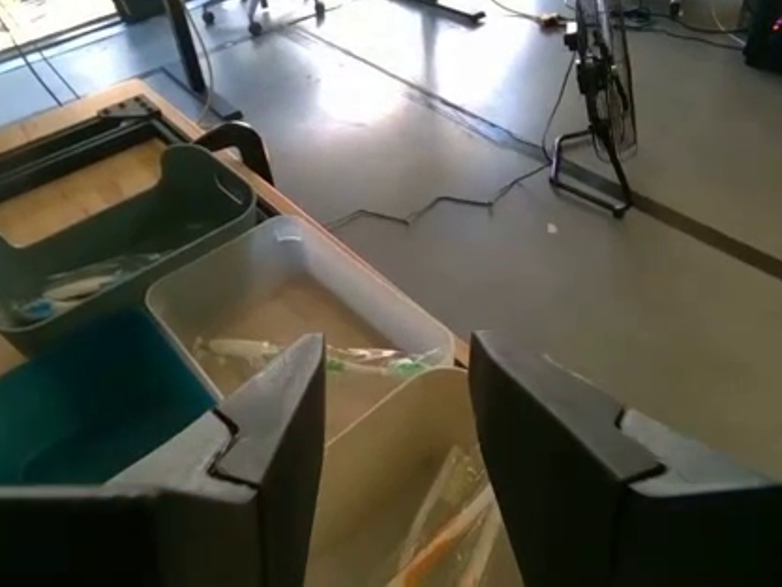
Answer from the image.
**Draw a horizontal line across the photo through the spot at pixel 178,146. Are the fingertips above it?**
no

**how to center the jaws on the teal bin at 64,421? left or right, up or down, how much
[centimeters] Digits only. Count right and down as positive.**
[-20.6, +19.9]

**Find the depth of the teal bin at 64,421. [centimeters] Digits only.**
41.1

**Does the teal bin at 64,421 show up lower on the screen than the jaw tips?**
yes

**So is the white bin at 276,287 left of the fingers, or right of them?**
left

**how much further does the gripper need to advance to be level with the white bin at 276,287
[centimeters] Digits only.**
34.1

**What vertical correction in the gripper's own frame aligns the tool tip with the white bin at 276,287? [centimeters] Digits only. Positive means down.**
+14.2

